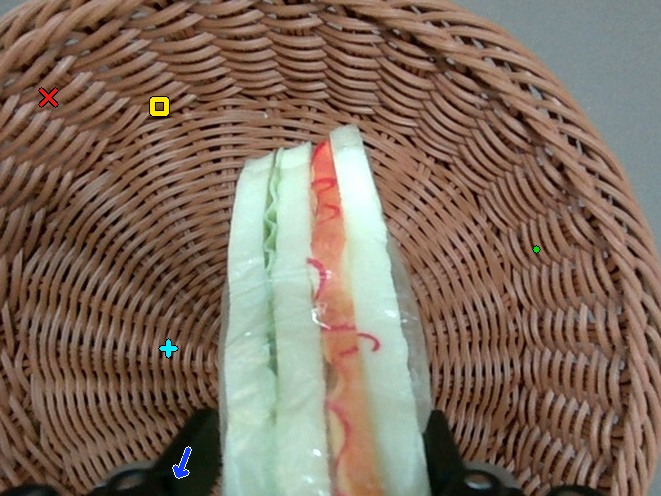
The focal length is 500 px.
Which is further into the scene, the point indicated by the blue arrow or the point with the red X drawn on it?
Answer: the point with the red X drawn on it
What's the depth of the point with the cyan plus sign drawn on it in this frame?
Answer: 8.5 in
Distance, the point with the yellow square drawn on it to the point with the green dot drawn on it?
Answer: 6.2 in
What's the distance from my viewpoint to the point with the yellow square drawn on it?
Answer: 8.0 in
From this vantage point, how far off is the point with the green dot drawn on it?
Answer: 7.6 in
